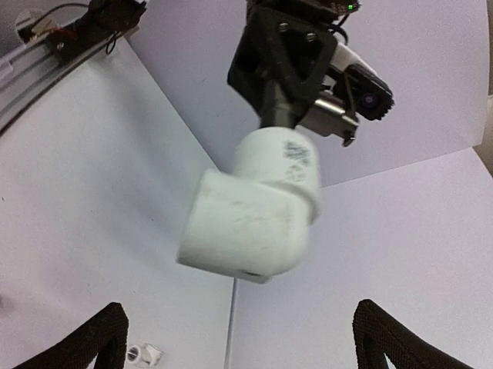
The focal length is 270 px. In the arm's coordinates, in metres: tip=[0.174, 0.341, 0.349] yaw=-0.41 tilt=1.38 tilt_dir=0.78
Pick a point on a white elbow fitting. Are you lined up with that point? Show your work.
White elbow fitting: at (252, 215)
Where the gripper would land if lowered vertically: (1, 304)
Gap right in the picture ≈ -0.035 m, after correcting for the viewing angle (in raw pixels, the point is right of the landing spot)
Gap up in the picture ≈ 0.022 m
Picture right, in the arm's axes = (cos(yaw), sin(yaw)) = (cos(-0.41), sin(-0.41)) = (0.917, -0.399)
Picture up, in the arm's axes = (-sin(yaw), cos(yaw)) = (0.399, 0.917)
Move = gap right × picture right + gap up × picture up = -0.035 × (0.917, -0.399) + 0.022 × (0.399, 0.917) = (-0.023, 0.034) m
New position = tip + move = (0.174, 0.341) + (-0.023, 0.034) = (0.151, 0.375) m
Distance to move = √((-0.023)² + 0.034²) = 0.041 m
Lined up (within 0.02 m)? 0.041 ≥ 0.02, so no
